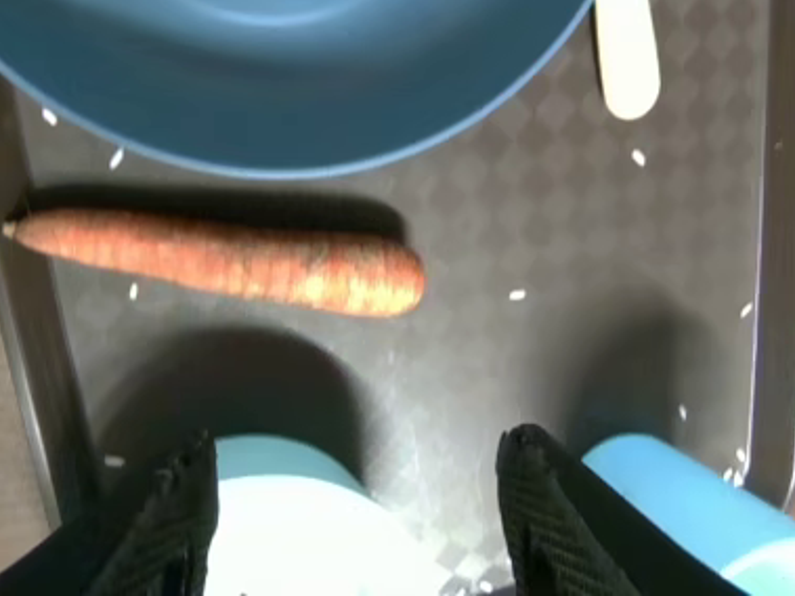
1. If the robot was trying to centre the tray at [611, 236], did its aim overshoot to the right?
No
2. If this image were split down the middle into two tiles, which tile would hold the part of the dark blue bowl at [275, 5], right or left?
Left
